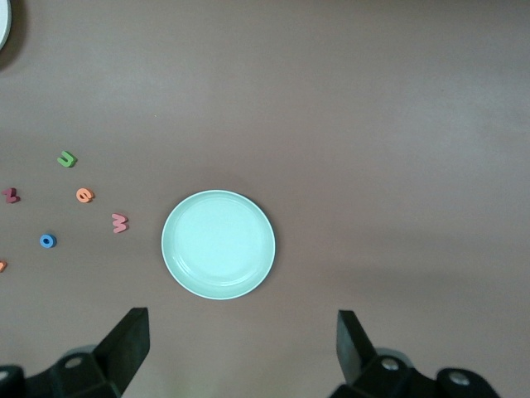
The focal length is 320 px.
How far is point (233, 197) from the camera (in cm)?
55.3
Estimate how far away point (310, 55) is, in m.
0.519
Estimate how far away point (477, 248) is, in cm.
56.3
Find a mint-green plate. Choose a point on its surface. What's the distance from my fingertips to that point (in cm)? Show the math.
Where the fingertips would meet: at (245, 317), depth: about 16.4 cm
Mint-green plate: at (218, 235), depth: about 57.6 cm
Forward = object depth - fingertip depth = 57.6 - 16.4 = 41.2 cm
Right of the fingertips: about -7.7 cm
Down from the fingertips: about 0.4 cm
Total distance = sqrt(forward^2 + right^2 + down^2) = sqrt(41.2^2 + (-7.7)^2 + 0.4^2) = 41.9 cm
